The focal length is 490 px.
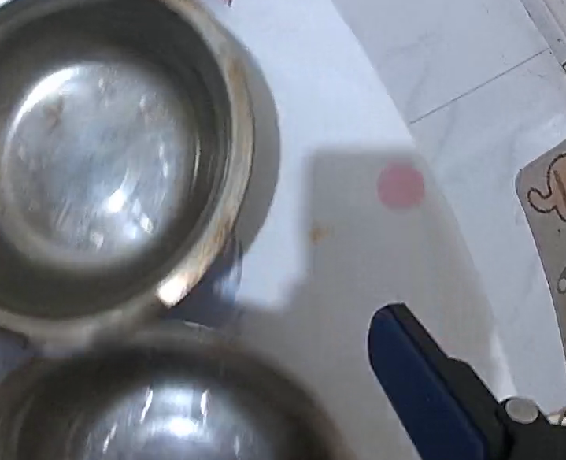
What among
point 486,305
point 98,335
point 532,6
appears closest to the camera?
point 98,335

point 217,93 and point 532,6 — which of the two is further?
point 532,6

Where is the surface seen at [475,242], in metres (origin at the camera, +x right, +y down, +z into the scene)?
(0.409, 0.035, 0.964)

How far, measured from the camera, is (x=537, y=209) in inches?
37.93

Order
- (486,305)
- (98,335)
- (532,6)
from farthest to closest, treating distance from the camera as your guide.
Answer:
(532,6) → (486,305) → (98,335)

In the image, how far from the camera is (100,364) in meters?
0.209

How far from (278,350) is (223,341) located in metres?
0.058

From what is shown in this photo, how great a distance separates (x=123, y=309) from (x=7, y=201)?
118 millimetres

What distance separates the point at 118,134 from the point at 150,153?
0.022m

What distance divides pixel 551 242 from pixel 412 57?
50.8 centimetres

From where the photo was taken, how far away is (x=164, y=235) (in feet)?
0.788

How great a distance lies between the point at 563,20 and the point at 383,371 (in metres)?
1.131

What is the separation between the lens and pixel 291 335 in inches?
9.58

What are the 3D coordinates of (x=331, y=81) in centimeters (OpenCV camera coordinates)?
(2.8, -7.8, 25.1)

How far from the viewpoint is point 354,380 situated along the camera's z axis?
0.794ft

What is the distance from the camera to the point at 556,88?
38.66 inches

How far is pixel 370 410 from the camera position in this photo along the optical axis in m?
0.241

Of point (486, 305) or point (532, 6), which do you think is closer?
point (486, 305)

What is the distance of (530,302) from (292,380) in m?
0.944

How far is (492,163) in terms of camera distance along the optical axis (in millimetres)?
972

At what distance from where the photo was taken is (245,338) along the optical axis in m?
0.243

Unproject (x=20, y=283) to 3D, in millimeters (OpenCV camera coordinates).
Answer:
(-131, 30, 218)
